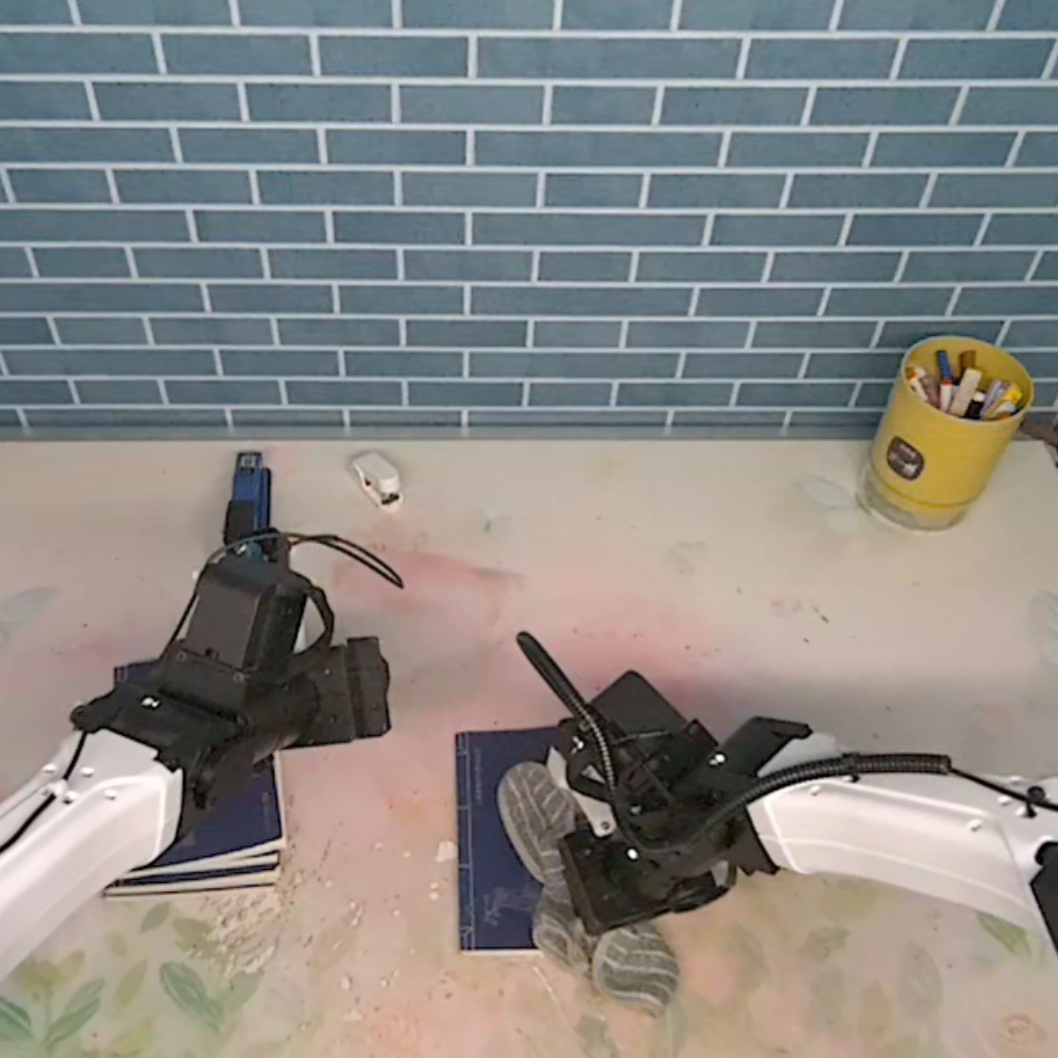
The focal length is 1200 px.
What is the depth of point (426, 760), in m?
0.995
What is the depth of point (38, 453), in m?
1.231
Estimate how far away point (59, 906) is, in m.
0.538
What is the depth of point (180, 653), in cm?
68.0
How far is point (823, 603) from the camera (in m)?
1.108
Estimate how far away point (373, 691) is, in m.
0.804
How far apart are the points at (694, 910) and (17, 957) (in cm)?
46.5
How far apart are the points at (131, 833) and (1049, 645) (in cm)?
86.6
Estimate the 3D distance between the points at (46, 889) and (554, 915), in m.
0.455
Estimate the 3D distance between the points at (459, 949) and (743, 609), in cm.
41.6
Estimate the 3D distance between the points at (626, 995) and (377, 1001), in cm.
17.9
